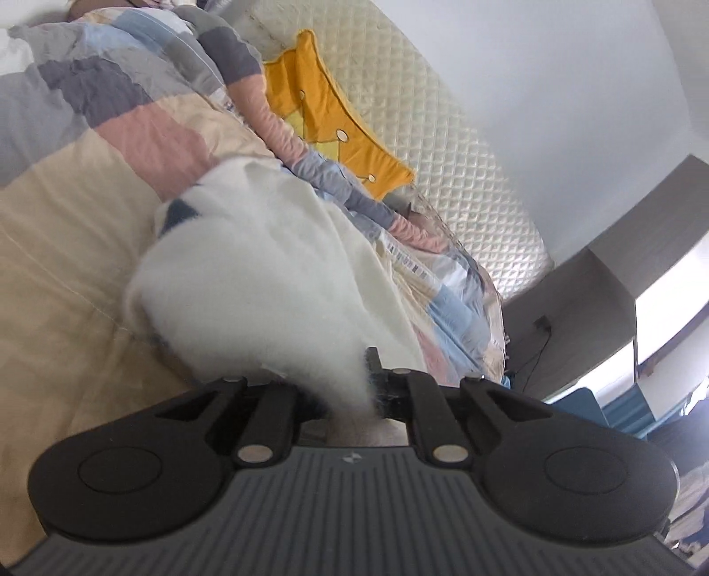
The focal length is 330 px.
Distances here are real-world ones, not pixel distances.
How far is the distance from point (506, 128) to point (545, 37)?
1.661ft

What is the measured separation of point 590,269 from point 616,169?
598mm

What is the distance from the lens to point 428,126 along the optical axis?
114.9 cm

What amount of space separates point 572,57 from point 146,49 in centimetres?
162.6

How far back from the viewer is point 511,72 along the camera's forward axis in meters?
1.108

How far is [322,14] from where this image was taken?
0.900 meters

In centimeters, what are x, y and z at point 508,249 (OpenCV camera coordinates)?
(71.5, -13.9, 146.5)

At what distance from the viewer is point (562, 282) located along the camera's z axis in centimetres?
165.5

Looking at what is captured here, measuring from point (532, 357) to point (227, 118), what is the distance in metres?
1.942

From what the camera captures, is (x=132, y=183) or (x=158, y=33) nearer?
(x=132, y=183)

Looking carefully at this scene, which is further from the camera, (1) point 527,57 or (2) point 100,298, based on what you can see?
(1) point 527,57

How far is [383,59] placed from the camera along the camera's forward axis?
39.70 inches

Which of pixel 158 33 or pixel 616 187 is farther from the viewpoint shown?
pixel 616 187

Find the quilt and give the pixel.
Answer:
(67,231)

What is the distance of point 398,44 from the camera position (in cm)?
98.5

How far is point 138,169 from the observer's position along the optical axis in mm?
331

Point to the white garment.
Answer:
(266,275)

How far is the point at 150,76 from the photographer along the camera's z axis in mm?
436

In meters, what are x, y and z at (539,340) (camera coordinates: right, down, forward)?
(1.119, 0.374, 1.806)
